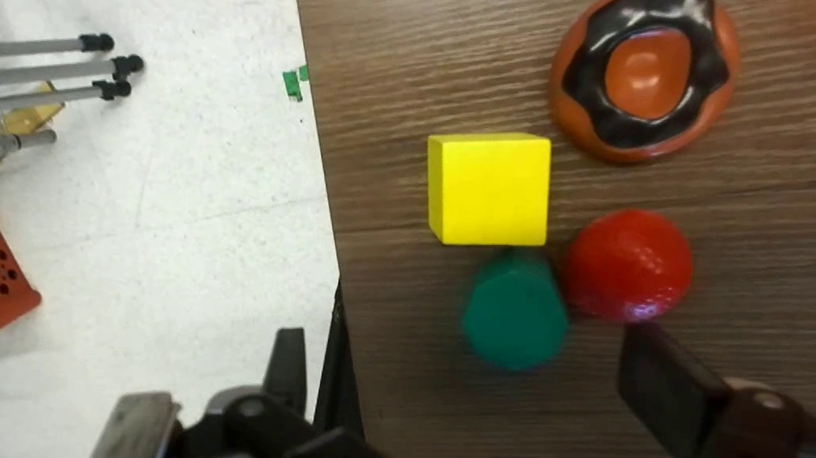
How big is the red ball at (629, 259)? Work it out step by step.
Actual span ≈ 4.2 cm
Edges: (620, 321), (637, 210)
Apparent span = √((637 - 620)² + (321 - 210)²) = 112 px
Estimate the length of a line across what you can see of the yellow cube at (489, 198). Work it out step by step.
Actual span ≈ 4.2 cm
Edges: (489, 134), (489, 244)
Apparent span = 244 - 134 = 110 px
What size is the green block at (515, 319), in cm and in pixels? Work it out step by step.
Actual span ≈ 4.4 cm
Edges: (492, 263), (534, 367)
Apparent span = √((534 - 492)² + (367 - 263)²) = 112 px
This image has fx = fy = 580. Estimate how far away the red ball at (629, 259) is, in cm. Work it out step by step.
Depth = focal length · actual span / apparent span = 580 · 4.2 / 112 = 21.8 cm
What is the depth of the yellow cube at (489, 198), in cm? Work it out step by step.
Depth = focal length · actual span / apparent span = 580 · 4.2 / 110 = 22.1 cm
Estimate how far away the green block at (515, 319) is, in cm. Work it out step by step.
Depth = focal length · actual span / apparent span = 580 · 4.4 / 112 = 22.8 cm
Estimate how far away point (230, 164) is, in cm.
102.4
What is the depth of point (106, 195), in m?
1.100
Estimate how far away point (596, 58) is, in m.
0.198
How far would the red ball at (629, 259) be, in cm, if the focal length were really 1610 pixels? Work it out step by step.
Depth = focal length · actual span / apparent span = 1610 · 4.2 / 112 = 60.4 cm
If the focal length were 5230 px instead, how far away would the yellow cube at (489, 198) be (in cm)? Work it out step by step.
Depth = focal length · actual span / apparent span = 5230 · 4.2 / 110 = 199.7 cm
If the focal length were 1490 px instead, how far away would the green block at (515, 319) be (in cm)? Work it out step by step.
Depth = focal length · actual span / apparent span = 1490 · 4.4 / 112 = 58.5 cm
